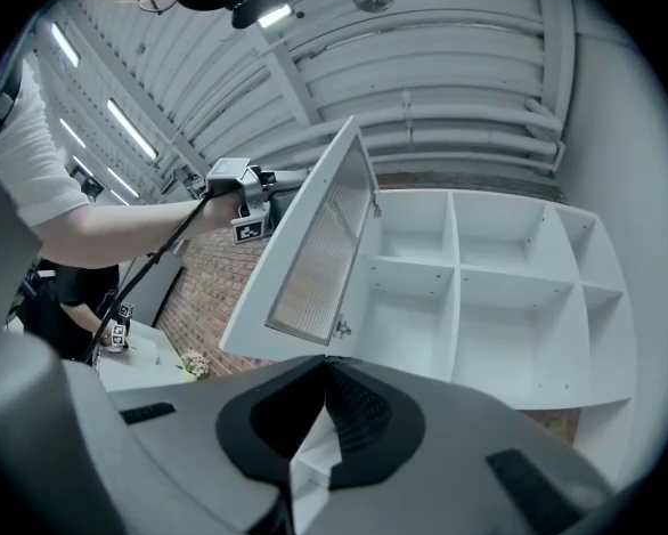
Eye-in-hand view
> Do you see a door anywhere? True or false?
true
